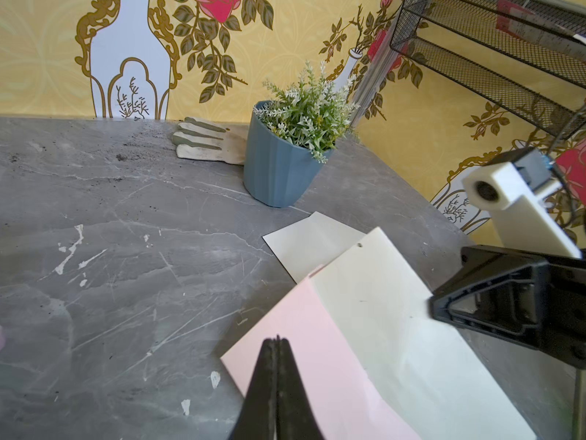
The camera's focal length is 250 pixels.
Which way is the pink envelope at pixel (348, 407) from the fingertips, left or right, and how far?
right 63 millimetres
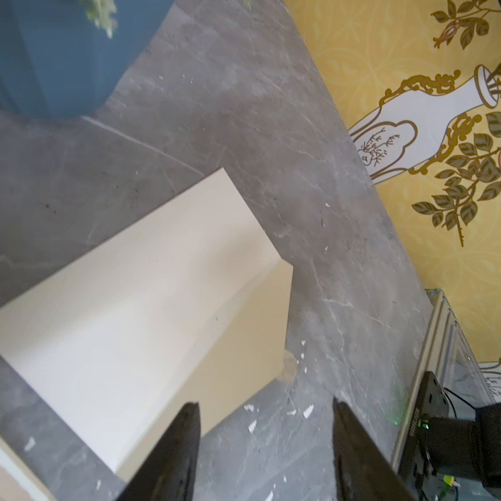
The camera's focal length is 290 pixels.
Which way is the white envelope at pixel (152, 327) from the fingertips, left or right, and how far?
left 79 millimetres
